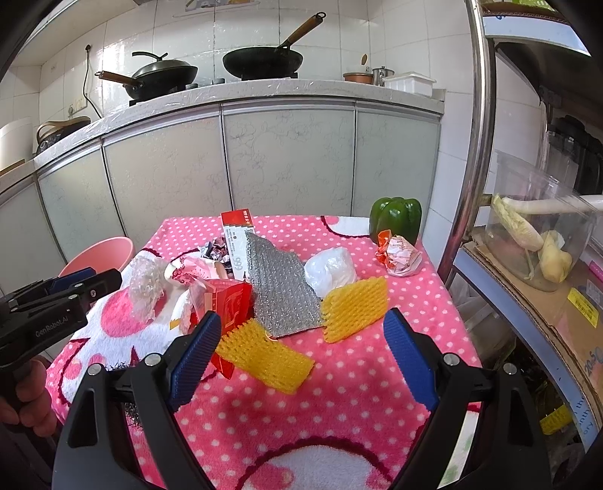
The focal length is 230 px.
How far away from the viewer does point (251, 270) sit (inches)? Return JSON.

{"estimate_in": 10.0}

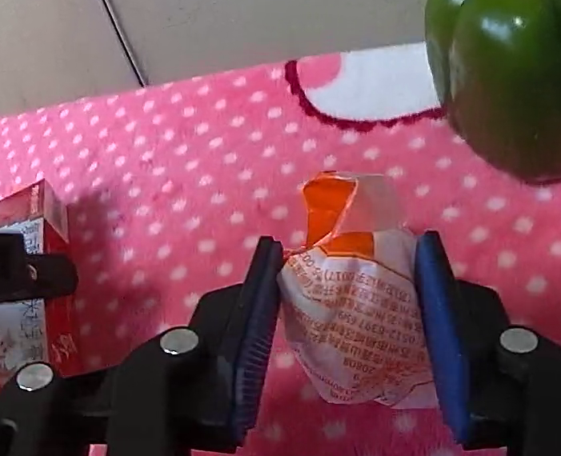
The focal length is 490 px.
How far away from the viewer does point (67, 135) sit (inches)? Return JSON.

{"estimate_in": 12.1}

